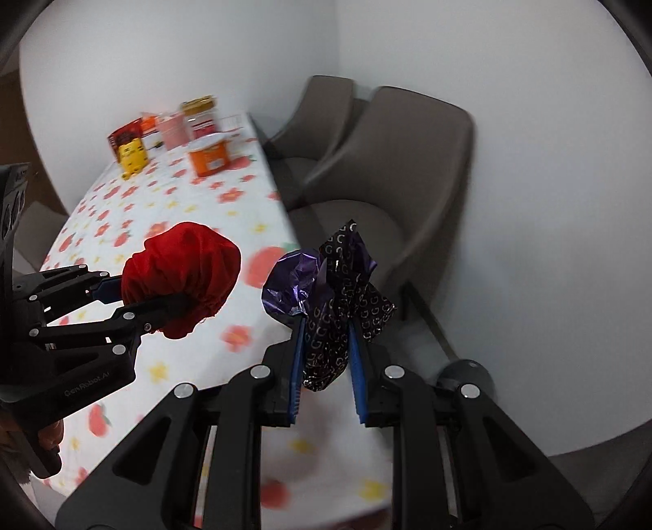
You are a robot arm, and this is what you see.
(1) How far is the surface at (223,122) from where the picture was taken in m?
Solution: 0.897
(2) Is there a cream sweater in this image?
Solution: No.
